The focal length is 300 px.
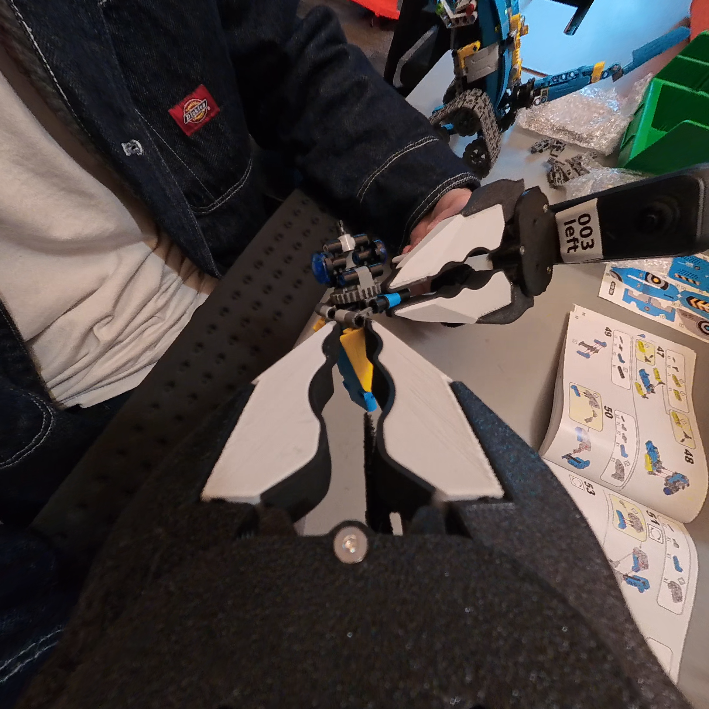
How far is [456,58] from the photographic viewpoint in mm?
347

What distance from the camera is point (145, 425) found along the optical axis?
25.4 cm

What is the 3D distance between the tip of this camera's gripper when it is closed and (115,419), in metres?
0.237

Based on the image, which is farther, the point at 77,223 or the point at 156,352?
the point at 156,352

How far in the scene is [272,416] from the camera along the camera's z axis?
0.271 feet

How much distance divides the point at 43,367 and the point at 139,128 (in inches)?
9.26

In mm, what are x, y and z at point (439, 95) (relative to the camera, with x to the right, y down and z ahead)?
(140, -425, 487)

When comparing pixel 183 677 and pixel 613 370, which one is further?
pixel 613 370

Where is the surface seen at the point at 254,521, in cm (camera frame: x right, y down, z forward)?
(-2.1, 3.5, 6.2)

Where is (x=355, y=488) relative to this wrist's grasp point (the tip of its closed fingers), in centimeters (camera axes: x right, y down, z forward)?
(0.1, 13.5, 11.3)

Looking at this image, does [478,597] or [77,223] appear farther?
[77,223]

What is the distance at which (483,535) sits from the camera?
0.056 metres

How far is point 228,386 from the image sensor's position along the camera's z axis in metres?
0.274

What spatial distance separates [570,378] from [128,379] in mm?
470

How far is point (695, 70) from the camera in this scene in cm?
40.3

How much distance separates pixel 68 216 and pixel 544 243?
1.220ft

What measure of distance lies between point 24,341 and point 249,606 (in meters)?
0.349

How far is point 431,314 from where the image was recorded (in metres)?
0.166

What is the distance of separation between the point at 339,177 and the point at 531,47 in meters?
0.548

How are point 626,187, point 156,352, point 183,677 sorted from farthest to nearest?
point 156,352, point 626,187, point 183,677

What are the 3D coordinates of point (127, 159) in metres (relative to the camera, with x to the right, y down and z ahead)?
(-0.175, -0.150, 0.229)

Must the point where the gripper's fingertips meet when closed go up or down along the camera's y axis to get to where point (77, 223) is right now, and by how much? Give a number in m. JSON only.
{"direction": "up", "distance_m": 0.094}

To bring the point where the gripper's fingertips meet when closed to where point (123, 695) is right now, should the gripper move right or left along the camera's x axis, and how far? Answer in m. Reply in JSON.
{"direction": "left", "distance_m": 0.028}

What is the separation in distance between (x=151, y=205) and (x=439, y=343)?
0.301 metres

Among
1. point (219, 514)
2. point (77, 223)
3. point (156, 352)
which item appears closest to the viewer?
point (219, 514)

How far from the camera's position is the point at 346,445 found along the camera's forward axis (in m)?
0.279

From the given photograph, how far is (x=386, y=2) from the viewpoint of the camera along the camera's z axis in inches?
68.06
